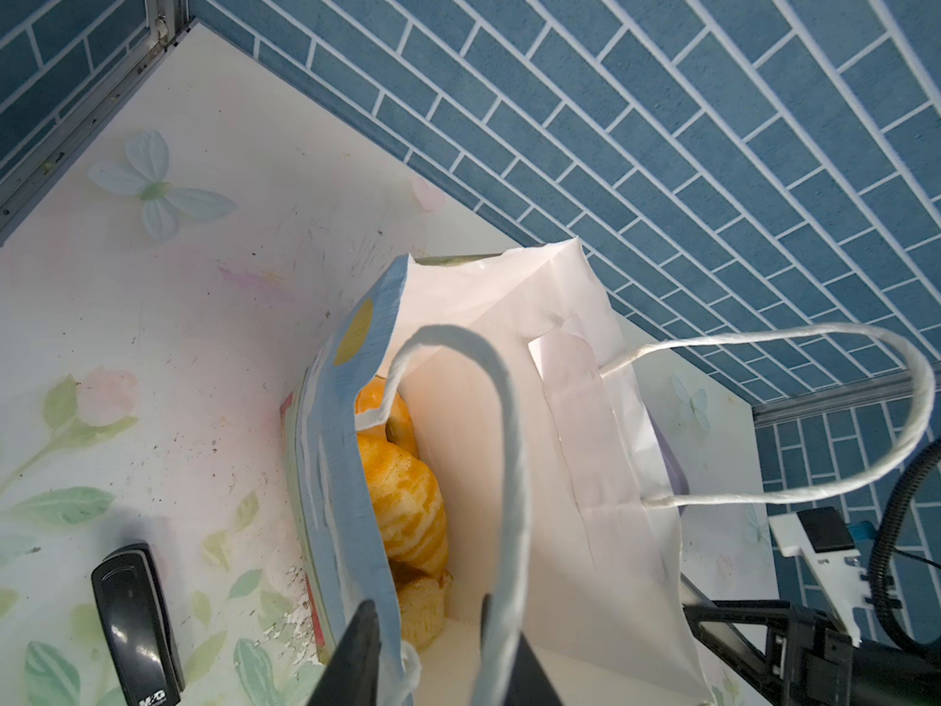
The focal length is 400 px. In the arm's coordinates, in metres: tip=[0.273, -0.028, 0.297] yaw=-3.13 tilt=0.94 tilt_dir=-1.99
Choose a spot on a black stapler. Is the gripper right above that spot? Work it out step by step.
Black stapler: pixel (124, 579)
Going straight down, the gripper lands at: (250, 570)
Error right in the image: about -0.083 m
Error up in the image: about -0.001 m
Image right, in the arm's axes = (cos(yaw), sin(yaw)) = (cos(-3.13), sin(-3.13)) = (-1.000, -0.012)
Image up, in the arm's axes = (-sin(yaw), cos(yaw)) = (0.012, -1.000)
Move = error right * image right + error up * image up = -0.083 * (-1.000, -0.012) + (-0.001) * (0.012, -1.000) = (0.083, 0.002) m
New position = tip + move = (0.273, -0.028) + (0.083, 0.002) = (0.356, -0.026) m
Distance to move = sqrt(0.083^2 + 0.002^2) = 0.083 m
Lined up (within 0.02 m)? 0.083 >= 0.02, so no
